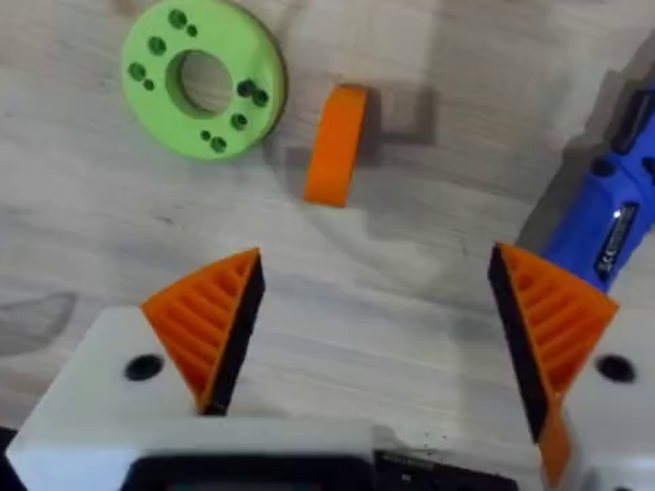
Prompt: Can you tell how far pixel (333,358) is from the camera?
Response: ~38.4 cm

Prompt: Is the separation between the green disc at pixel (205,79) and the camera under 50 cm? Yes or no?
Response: yes

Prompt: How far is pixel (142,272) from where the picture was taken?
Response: ~36.8 cm

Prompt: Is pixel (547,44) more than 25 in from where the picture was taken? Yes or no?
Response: no

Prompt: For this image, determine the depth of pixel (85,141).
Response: ~32.8 cm

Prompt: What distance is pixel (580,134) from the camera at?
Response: ~28.8 cm

